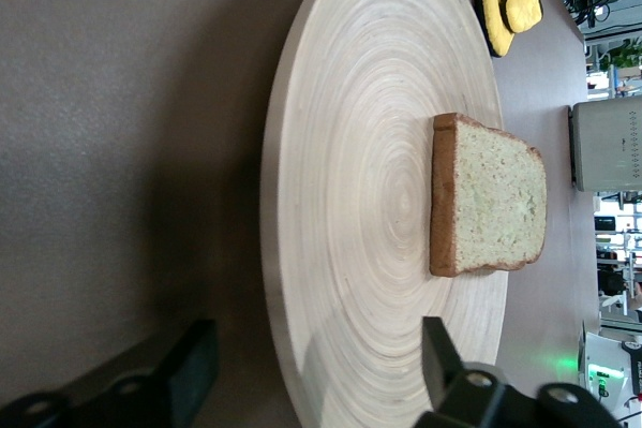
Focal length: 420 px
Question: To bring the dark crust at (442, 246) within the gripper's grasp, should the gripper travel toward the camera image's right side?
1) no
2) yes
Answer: 2

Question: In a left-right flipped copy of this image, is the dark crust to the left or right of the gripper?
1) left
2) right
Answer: 1

